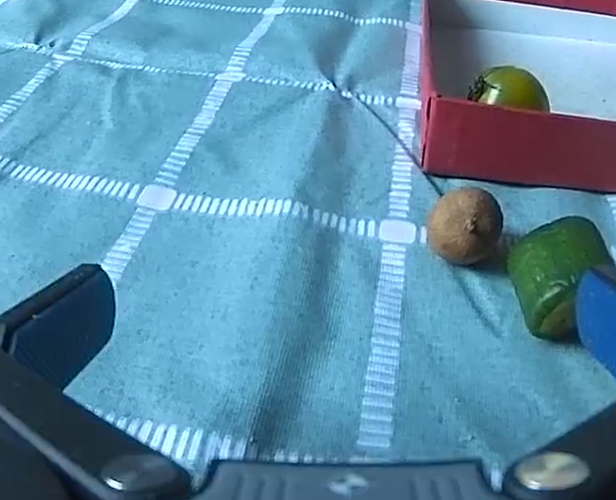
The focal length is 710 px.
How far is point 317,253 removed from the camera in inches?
9.26

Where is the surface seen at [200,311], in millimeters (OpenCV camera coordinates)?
(-32, 19, 211)

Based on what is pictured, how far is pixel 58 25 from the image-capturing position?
1.249 feet

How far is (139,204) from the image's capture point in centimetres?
25.3

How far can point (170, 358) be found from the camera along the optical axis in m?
0.195

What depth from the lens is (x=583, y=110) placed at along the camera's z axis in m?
0.327

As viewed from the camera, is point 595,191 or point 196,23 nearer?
point 595,191

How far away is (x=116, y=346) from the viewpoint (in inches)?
7.75

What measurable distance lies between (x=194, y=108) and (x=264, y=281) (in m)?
0.122

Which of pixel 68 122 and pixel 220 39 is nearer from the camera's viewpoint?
pixel 68 122

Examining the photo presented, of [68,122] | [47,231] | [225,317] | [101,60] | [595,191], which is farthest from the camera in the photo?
[101,60]

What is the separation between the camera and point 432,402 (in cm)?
18.8

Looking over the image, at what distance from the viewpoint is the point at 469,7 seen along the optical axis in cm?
40.6

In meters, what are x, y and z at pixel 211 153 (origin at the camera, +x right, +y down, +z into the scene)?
(-0.039, -0.039, 0.283)

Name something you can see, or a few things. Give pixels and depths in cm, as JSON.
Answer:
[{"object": "brown longan", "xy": [465, 225], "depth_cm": 22.1}, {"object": "checked tablecloth", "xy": [142, 108], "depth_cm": 30.8}]

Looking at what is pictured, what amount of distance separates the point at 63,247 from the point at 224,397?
8.4cm

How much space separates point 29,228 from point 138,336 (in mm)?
66
